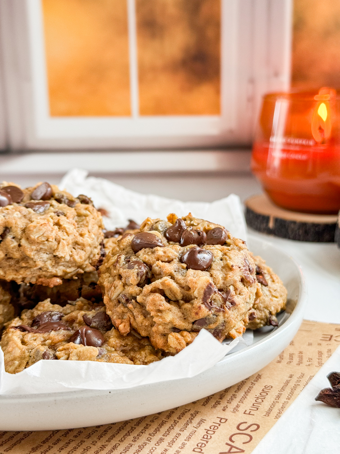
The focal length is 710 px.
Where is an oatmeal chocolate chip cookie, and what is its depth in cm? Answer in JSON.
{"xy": [178, 282], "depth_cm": 30.4}
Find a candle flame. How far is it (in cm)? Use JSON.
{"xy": [322, 116], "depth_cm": 47.3}
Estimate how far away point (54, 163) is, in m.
0.626
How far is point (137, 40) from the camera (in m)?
0.605
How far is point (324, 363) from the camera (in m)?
0.333
